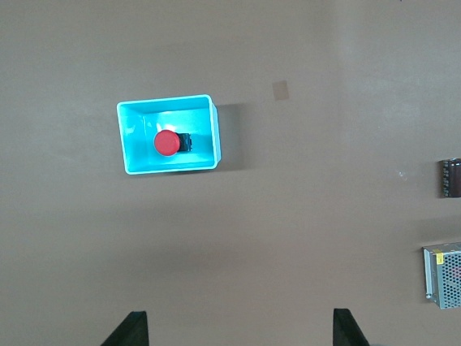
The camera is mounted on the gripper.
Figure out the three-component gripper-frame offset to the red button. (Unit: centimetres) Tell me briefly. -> Approximately 13.0 cm left, 11.9 cm up and 30.7 cm forward.
